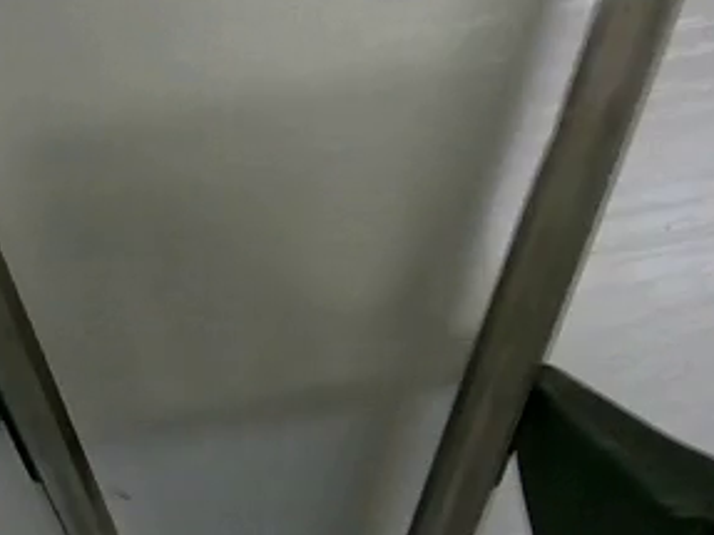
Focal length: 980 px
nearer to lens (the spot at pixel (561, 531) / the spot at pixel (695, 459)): spot at pixel (695, 459)
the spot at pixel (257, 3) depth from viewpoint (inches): 5
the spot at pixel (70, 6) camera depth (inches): 5
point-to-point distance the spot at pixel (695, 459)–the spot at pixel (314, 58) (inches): 3
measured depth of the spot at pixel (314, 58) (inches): 5
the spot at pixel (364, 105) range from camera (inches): 5
